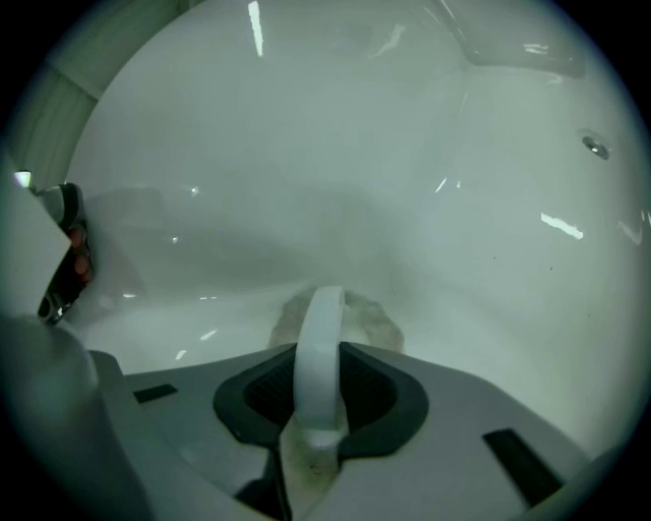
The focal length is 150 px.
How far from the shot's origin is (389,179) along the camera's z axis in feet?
0.85

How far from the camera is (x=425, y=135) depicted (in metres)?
0.24
